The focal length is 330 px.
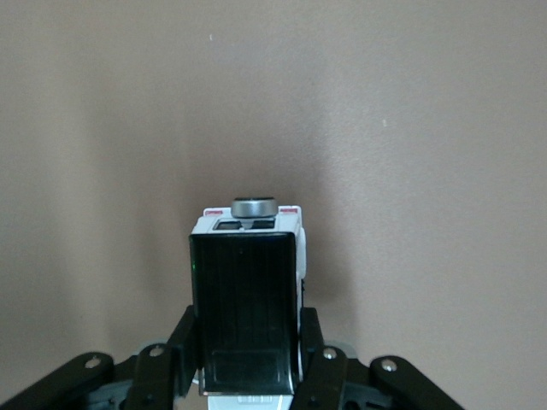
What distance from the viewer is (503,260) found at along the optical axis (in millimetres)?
180

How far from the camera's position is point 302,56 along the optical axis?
175 mm

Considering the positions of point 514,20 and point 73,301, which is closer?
point 514,20

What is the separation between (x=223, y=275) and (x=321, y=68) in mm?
118

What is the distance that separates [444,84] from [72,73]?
0.659 feet

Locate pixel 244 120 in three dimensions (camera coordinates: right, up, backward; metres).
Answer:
(-0.017, 0.047, -0.178)

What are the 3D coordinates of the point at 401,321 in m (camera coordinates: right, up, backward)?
(0.071, -0.065, -0.185)

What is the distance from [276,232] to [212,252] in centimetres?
2.7

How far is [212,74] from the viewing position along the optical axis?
0.581 feet

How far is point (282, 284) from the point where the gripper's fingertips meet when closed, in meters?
0.045

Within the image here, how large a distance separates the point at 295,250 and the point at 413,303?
94 millimetres

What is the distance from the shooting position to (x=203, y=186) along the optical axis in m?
0.182

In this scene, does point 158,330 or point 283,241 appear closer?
point 283,241

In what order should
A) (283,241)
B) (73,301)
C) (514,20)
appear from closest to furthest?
1. (283,241)
2. (514,20)
3. (73,301)

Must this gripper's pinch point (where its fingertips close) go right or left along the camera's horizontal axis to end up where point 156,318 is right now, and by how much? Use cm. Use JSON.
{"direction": "left", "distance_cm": 5.8}

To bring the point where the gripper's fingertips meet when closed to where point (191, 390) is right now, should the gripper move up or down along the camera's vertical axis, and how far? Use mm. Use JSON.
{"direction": "down", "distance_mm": 49}

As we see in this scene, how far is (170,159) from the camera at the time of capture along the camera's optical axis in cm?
18.2

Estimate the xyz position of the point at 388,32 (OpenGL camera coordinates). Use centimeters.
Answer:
(5.9, 9.1, -17.2)

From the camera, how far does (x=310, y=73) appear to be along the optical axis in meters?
0.175

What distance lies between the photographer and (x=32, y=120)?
0.600 ft

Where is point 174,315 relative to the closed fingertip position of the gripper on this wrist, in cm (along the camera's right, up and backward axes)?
(-4.7, -0.3, -2.6)

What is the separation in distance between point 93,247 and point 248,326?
110 mm

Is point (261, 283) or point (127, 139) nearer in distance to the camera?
point (261, 283)

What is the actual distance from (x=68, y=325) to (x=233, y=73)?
173mm

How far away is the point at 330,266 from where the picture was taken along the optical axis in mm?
184

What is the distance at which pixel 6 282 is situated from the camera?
192 millimetres

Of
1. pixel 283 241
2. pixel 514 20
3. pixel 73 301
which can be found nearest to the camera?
pixel 283 241
